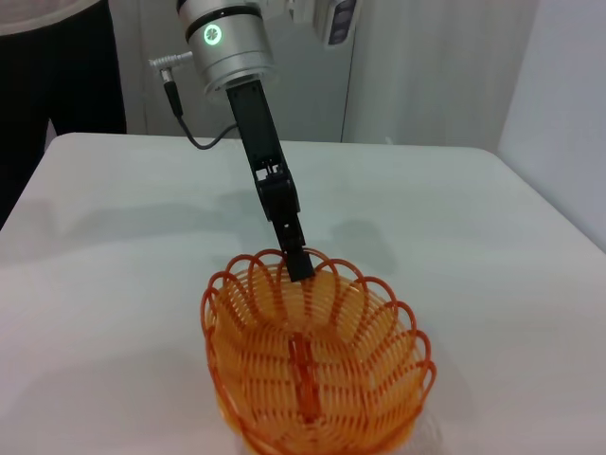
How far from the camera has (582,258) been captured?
1.953 feet

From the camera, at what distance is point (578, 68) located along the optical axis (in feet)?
2.230

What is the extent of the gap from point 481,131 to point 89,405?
79.9 centimetres

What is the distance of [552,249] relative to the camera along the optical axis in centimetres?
60.1

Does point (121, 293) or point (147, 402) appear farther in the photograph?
point (121, 293)

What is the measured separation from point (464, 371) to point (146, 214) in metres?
0.323

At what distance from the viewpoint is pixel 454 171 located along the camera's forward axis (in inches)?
29.08

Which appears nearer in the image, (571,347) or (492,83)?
(571,347)

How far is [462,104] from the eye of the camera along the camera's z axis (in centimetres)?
103.8

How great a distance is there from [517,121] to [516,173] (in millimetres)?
74

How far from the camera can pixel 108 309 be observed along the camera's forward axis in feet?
1.419

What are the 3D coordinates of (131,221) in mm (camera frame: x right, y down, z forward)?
(-168, -7, 541)

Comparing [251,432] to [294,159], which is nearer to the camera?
[251,432]

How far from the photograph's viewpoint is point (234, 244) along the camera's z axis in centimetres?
53.0

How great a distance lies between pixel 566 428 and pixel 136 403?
284 mm

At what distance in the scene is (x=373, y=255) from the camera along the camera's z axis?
0.543 m

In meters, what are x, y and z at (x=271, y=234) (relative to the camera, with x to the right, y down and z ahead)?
(-0.037, 0.005, 0.552)

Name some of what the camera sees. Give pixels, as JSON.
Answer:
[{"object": "basket", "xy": [312, 380]}]
